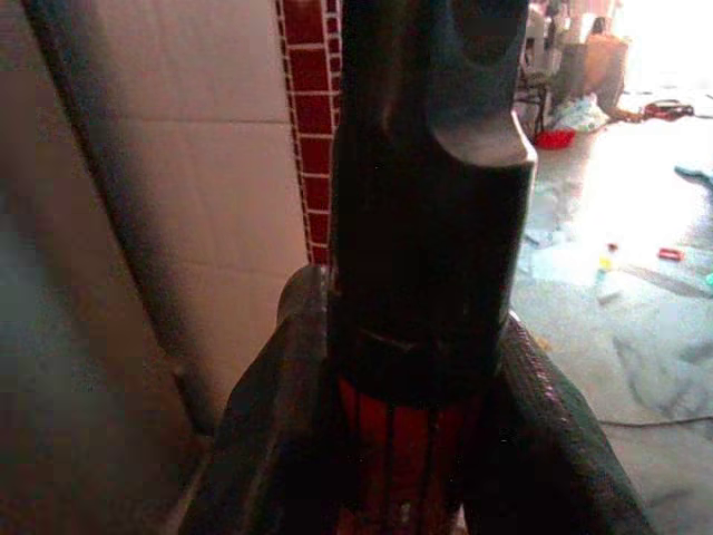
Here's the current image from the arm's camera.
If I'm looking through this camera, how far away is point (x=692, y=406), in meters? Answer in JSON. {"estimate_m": 1.026}
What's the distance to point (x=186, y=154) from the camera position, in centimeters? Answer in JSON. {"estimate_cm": 67.2}
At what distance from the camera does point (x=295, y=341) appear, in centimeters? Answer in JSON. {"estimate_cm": 6.6}
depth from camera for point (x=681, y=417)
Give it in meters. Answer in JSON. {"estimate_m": 1.002}
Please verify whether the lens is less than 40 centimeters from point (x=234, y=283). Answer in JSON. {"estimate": false}
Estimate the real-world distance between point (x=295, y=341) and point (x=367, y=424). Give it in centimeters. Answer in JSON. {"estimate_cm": 1.5}
